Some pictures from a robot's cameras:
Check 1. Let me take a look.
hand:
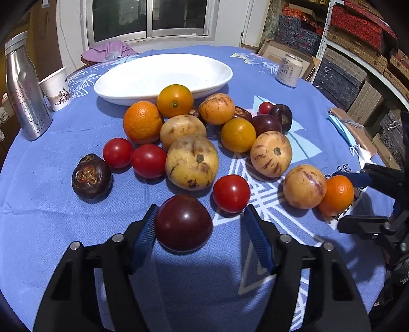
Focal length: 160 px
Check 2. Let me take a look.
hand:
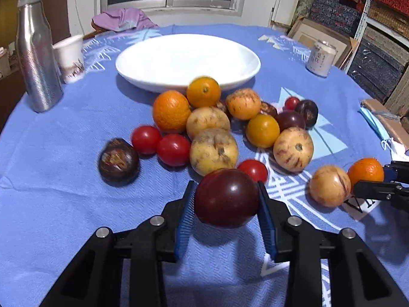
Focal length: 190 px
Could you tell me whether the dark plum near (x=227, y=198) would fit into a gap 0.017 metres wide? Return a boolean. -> False
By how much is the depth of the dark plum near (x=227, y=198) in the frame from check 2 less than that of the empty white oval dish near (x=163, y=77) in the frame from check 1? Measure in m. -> 0.180 metres.
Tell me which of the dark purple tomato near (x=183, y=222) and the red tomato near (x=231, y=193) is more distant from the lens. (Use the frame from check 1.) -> The red tomato.
